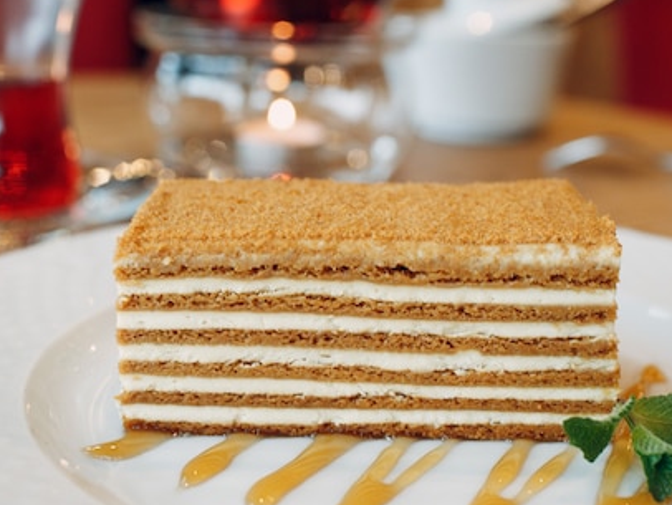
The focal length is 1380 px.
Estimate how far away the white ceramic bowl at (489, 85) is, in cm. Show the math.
Endpoints: (383, 63), (569, 51)
True size ≈ 8.9 cm
Size in pixels = √((569 − 383)² + (63 − 51)²) = 186 px
Depth = focal length × true size ÷ size in pixels = 1380 × 8.9 ÷ 186 = 66.0 cm
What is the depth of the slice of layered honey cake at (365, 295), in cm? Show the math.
Endpoints: (116, 308), (616, 308)
True size ≈ 14.8 cm
Size in pixels = 616 − 116 = 500 px
Depth = focal length × true size ÷ size in pixels = 1380 × 14.8 ÷ 500 = 40.8 cm
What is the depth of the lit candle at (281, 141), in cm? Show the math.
Endpoints: (236, 136), (326, 136)
True size ≈ 3.9 cm
Size in pixels = 326 − 236 = 90 px
Depth = focal length × true size ÷ size in pixels = 1380 × 3.9 ÷ 90 = 59.8 cm
